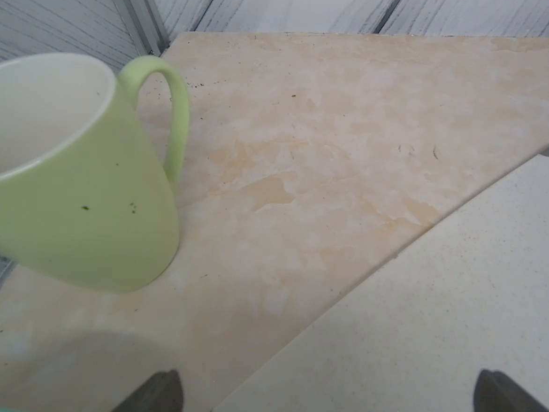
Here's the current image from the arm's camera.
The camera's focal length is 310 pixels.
**If a pan meant to centre the cutting board seen at (540, 317) went the wrong way, which edge of the view would the cutting board seen at (540, 317) drift toward, right or left?
A) left
B) right**
B

**After a left-right mirror of this image, would the mug sit in the right or left half?
A) right
B) left**
A

